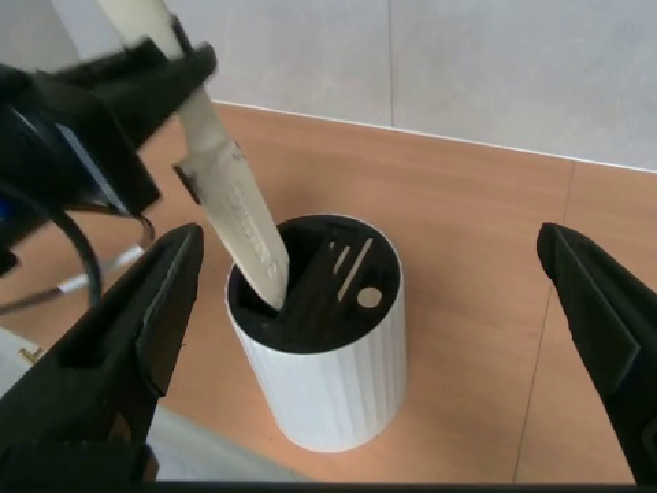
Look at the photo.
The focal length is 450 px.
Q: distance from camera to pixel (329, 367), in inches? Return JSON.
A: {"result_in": 13.7}
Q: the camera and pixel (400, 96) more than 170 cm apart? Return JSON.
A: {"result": false}
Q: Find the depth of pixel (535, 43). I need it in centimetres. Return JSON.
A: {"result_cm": 59.6}
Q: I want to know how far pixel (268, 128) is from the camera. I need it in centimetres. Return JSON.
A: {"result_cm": 90.9}
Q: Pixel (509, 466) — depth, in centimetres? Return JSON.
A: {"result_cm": 44.0}
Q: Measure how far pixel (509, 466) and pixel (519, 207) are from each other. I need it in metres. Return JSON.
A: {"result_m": 0.386}
